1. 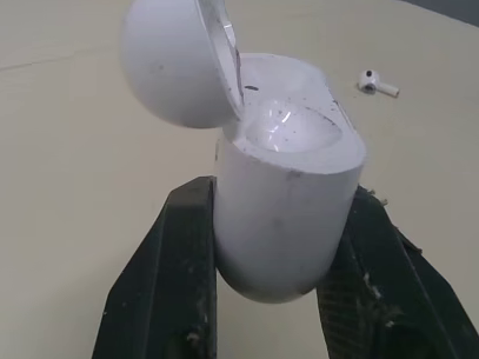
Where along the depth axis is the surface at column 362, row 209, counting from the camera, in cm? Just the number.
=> 8
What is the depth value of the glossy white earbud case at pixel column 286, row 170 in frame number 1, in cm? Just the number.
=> 6
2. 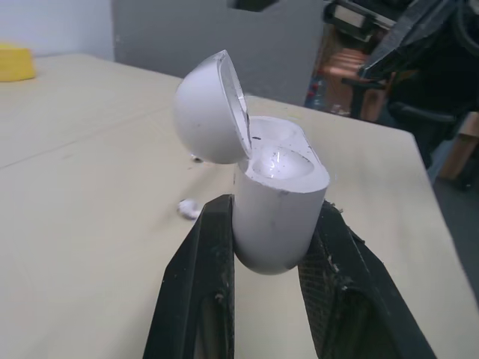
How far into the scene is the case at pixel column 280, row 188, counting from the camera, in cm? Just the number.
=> 6
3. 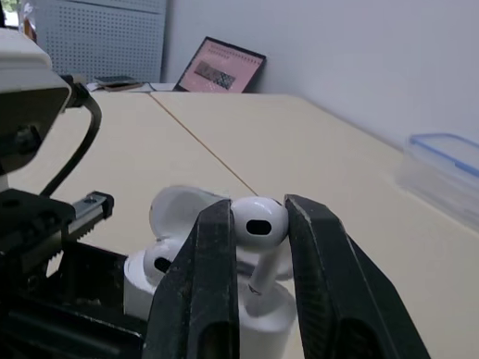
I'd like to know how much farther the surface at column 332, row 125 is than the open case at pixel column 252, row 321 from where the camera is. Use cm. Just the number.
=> 64
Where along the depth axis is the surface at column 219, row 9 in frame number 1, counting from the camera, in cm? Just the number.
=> 7
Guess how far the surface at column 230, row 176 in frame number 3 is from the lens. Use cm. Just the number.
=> 47
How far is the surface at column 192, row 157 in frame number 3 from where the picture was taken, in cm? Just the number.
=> 50
